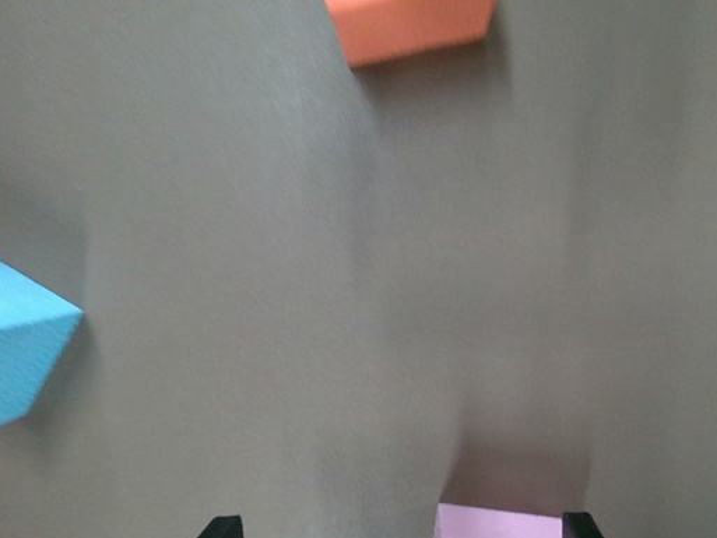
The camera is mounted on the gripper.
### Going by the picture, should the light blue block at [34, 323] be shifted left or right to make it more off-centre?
Left.

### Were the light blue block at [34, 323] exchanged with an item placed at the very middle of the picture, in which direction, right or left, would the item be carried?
Left.

